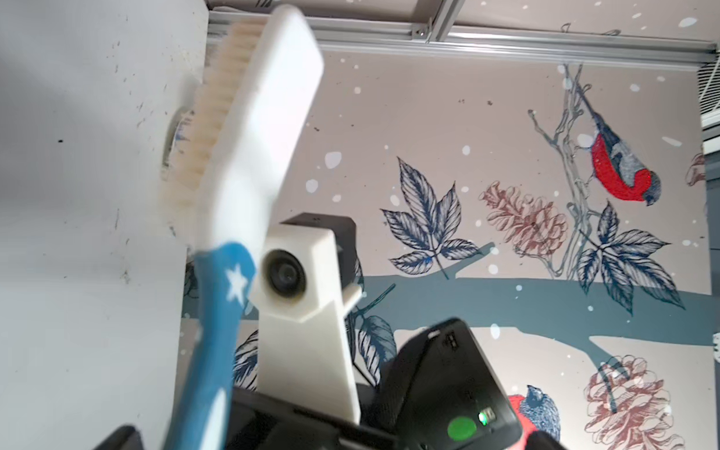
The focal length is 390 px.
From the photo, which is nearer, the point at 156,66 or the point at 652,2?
the point at 156,66

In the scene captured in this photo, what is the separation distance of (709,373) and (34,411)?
0.999 metres

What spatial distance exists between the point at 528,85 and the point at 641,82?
22.2cm

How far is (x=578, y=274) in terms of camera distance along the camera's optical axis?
0.746 m

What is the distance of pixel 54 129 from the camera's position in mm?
307

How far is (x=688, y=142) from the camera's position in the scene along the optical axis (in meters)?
0.787

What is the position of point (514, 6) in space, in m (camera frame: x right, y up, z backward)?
(0.268, 0.359, -0.705)

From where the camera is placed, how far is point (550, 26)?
75.1 cm

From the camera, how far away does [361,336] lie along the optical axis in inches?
27.88

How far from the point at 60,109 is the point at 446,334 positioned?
34.5 cm

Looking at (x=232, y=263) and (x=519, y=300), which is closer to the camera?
(x=232, y=263)

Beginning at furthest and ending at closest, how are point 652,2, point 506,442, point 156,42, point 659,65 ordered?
1. point 659,65
2. point 652,2
3. point 156,42
4. point 506,442

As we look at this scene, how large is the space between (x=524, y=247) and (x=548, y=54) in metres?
0.352

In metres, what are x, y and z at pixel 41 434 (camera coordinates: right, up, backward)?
(-0.265, -0.164, -0.309)

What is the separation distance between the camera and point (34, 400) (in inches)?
11.81

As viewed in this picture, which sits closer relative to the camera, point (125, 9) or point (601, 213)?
point (125, 9)

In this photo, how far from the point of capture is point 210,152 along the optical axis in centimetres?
9.4

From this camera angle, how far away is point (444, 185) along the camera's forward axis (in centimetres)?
74.5

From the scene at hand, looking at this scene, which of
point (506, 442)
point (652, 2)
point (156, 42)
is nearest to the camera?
point (506, 442)

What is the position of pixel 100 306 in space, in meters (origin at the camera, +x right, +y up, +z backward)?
(-0.266, -0.078, -0.384)

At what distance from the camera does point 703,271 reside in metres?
0.763

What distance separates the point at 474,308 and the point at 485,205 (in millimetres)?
179

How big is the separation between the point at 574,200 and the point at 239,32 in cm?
78.3
